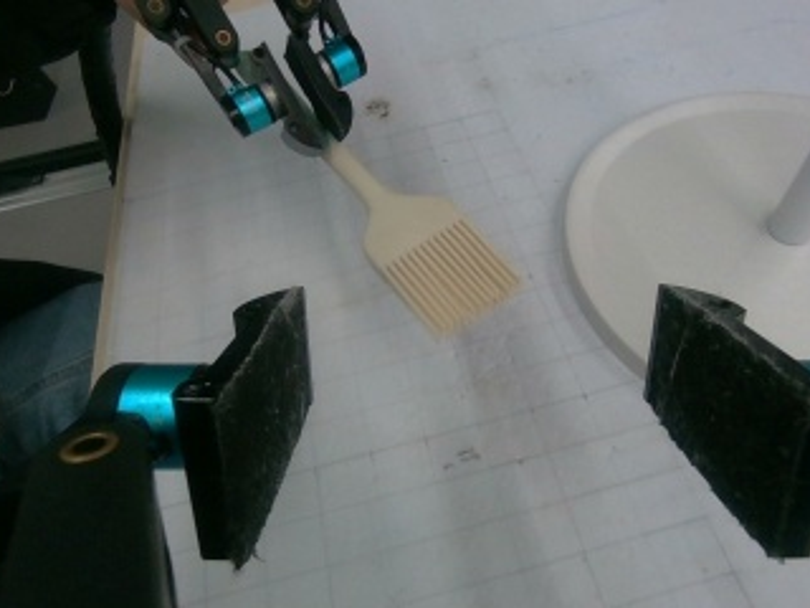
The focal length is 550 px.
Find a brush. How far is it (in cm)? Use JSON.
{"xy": [451, 277], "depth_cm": 16.1}
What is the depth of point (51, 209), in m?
1.318
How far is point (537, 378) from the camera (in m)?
0.242
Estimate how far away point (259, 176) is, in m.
0.337
